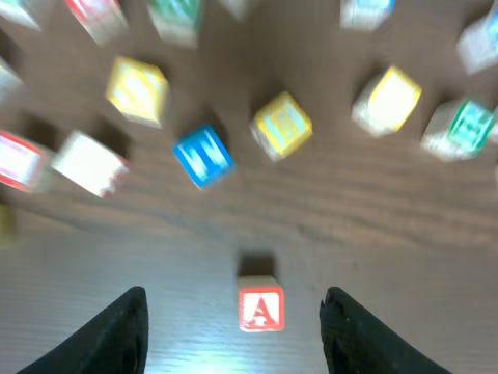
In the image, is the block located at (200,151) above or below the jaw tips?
Above.
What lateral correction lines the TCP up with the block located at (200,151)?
Left 20 mm.
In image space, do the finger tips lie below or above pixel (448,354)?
Above.
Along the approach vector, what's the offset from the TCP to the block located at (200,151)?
144 mm.
